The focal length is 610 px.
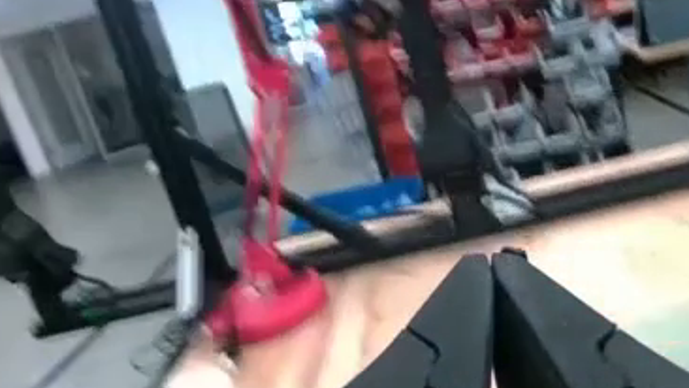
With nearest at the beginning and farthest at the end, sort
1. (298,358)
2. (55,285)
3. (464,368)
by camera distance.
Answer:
(464,368) < (298,358) < (55,285)

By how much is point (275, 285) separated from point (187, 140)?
22.2cm

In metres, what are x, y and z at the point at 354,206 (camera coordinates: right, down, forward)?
(0.058, 0.057, 2.913)

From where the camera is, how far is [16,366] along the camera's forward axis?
3.16m

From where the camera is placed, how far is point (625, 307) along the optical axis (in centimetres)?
55.0

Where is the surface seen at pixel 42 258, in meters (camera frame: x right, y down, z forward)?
(-0.409, 0.088, 0.896)

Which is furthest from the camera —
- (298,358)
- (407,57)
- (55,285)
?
(55,285)

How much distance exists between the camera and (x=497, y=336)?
8.5 cm

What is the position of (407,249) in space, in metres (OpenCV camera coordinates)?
(0.087, 0.075, 0.825)

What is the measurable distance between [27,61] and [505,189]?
197.51 inches

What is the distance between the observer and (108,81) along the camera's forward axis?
5.07 metres

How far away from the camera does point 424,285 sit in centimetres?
73.2

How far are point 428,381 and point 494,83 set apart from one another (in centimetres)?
260.9

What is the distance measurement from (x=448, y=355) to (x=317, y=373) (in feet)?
1.90

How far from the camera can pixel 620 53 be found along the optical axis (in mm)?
2350

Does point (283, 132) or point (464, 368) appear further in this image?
point (283, 132)

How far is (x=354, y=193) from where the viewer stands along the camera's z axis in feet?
9.78

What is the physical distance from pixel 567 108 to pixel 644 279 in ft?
6.59

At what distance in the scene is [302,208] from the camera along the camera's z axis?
2.684 feet

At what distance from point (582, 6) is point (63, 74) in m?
4.10

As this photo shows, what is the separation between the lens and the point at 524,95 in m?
2.54

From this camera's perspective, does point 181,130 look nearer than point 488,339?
No

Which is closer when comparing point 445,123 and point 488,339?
point 488,339
